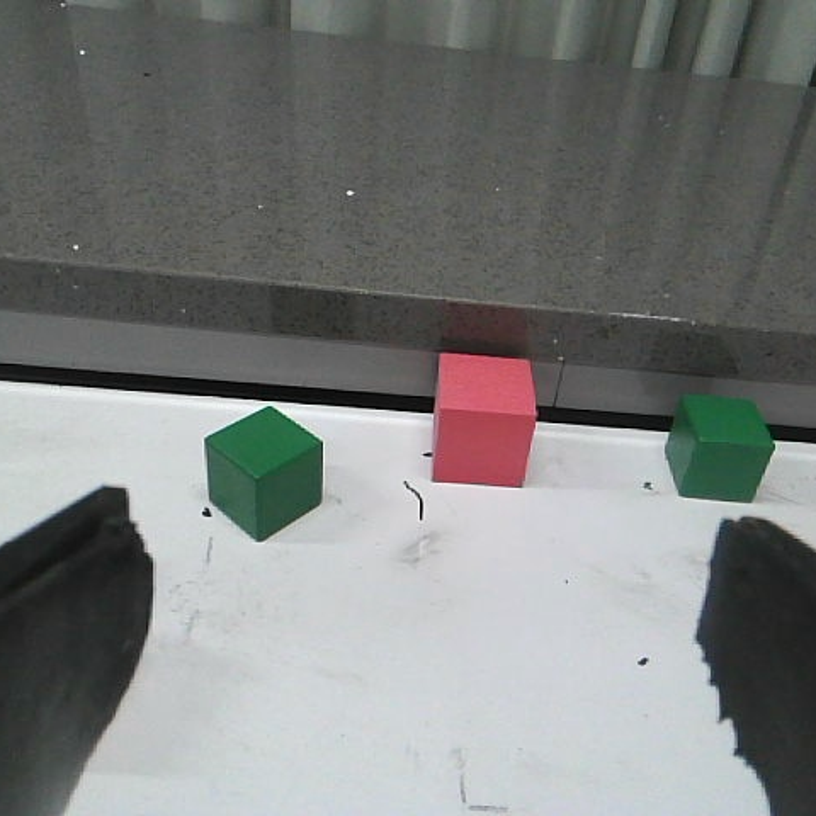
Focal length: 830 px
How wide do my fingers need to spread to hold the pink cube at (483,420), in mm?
60 mm
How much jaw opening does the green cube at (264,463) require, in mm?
74 mm
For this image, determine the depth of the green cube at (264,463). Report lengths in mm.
458 mm
